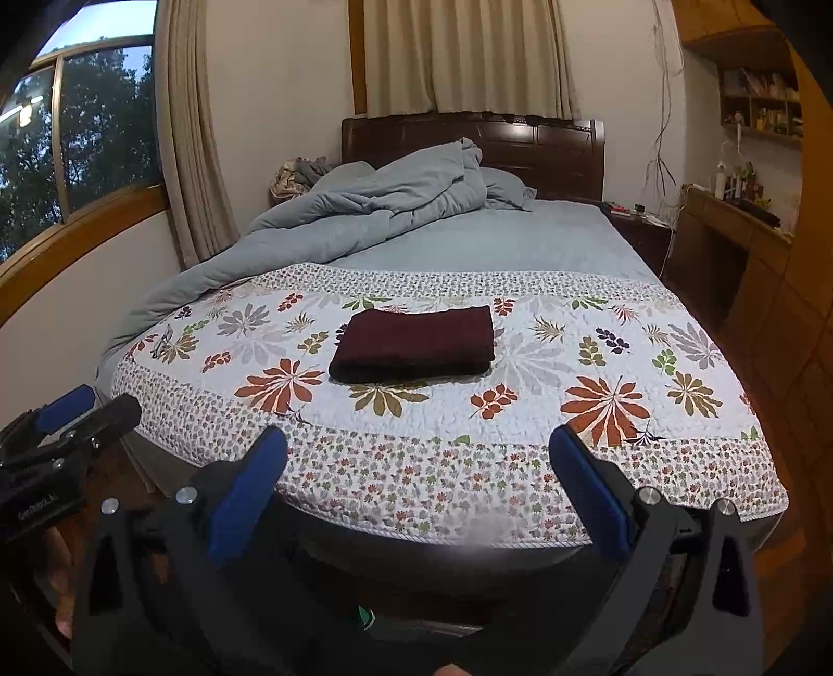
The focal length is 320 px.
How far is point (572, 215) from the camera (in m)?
1.458
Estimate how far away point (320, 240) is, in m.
1.112
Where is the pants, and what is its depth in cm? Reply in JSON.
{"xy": [414, 346], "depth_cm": 57.1}
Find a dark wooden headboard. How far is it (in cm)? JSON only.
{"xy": [547, 151], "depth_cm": 164.4}
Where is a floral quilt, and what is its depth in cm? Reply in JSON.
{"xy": [599, 364], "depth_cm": 55.9}
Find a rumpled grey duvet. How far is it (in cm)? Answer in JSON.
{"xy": [375, 208], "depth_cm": 127.9}
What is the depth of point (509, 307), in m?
0.763
